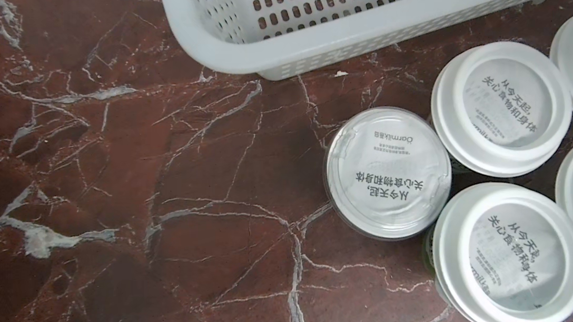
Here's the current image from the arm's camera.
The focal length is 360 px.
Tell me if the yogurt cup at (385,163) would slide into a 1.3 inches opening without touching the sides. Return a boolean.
False
